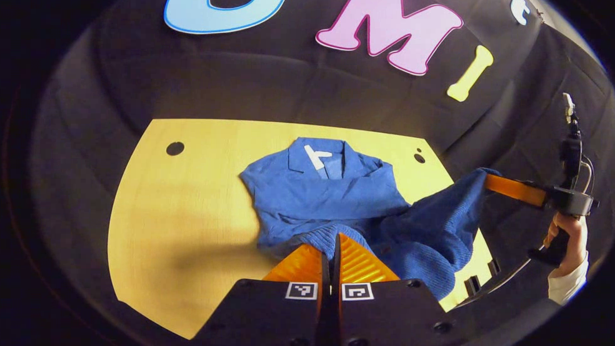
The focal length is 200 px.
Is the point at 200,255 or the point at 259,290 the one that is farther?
the point at 200,255

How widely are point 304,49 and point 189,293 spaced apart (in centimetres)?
64.0

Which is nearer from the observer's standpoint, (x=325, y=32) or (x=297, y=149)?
(x=325, y=32)

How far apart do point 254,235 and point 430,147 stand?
0.839 metres

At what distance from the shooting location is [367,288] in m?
0.071

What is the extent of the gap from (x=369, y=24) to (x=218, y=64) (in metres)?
0.374

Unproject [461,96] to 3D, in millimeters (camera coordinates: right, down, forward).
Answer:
(563, -327, 529)

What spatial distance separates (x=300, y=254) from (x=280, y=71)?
1.578 ft

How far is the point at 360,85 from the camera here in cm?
51.0

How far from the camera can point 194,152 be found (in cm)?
50.9

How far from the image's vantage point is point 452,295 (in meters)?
0.346

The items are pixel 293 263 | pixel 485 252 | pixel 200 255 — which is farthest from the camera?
pixel 485 252

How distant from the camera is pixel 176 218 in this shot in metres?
0.380

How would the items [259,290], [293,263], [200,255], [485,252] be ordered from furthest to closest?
[485,252] → [200,255] → [293,263] → [259,290]

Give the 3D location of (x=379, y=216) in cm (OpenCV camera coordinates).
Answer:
(17.2, 12.1, 45.3)

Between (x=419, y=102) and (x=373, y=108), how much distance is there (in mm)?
177

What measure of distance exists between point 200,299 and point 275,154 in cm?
44.5

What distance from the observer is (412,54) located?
39.9cm

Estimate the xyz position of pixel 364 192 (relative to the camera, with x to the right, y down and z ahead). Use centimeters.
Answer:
(14.6, 5.6, 49.7)

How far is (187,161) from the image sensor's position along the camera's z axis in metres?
0.486

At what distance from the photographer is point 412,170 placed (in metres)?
0.634

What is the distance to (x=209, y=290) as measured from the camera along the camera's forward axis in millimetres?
287
